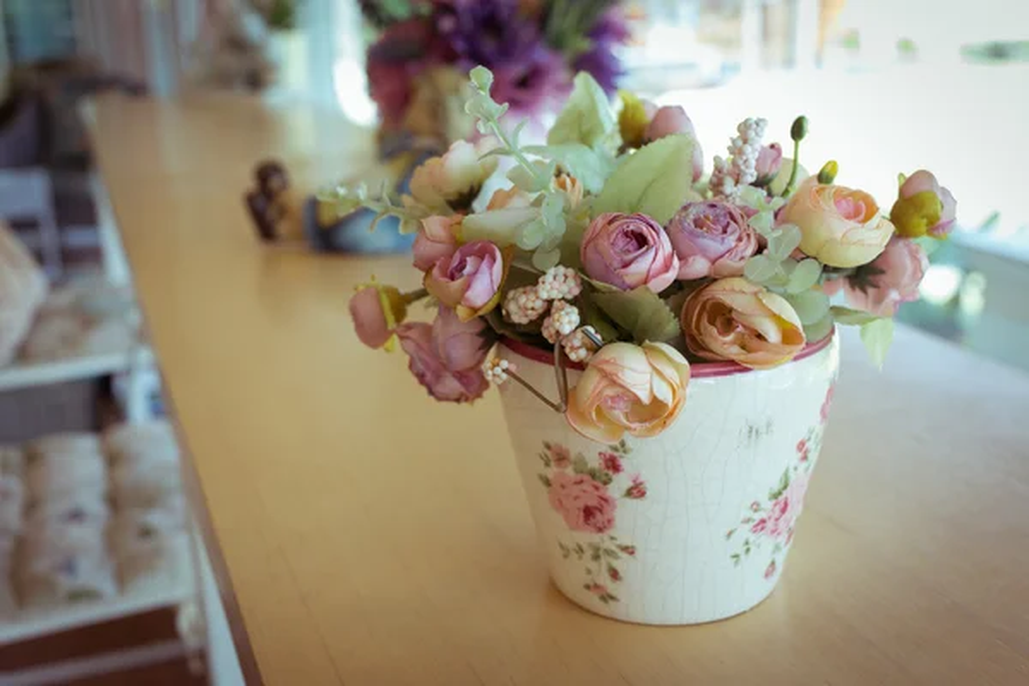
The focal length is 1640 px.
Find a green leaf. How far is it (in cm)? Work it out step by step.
Position in the image: (650, 180)
Opposite edges: (597, 213), (692, 153)
Size in pixels = √((692 − 597)² + (213 − 153)²) = 112 px
Real size ≈ 4.5 cm
Depth = focal length × real size ÷ size in pixels = 1640 × 4.5 ÷ 112 = 65.9 cm
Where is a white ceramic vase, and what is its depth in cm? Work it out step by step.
Position in the image: (676, 487)
Opposite edges: (539, 529), (820, 446)
Size in pixels = √((820 − 539)² + (529 − 446)²) = 293 px
Real size ≈ 12.5 cm
Depth = focal length × real size ÷ size in pixels = 1640 × 12.5 ÷ 293 = 70.0 cm
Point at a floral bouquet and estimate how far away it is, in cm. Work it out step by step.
Position in the image: (640, 258)
Opposite edges: (357, 294), (944, 237)
Size in pixels = √((944 − 357)² + (294 − 237)²) = 590 px
Real size ≈ 23.9 cm
Depth = focal length × real size ÷ size in pixels = 1640 × 23.9 ÷ 590 = 66.4 cm
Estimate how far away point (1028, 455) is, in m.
0.89
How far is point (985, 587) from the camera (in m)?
0.76
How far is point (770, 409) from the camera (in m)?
0.67
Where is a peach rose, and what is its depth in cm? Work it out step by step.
Position in the image: (628, 391)
Opposite edges: (568, 421), (688, 362)
Size in pixels = √((688 − 568)² + (421 − 362)²) = 134 px
Real size ≈ 5.1 cm
Depth = focal length × real size ÷ size in pixels = 1640 × 5.1 ÷ 134 = 62.4 cm
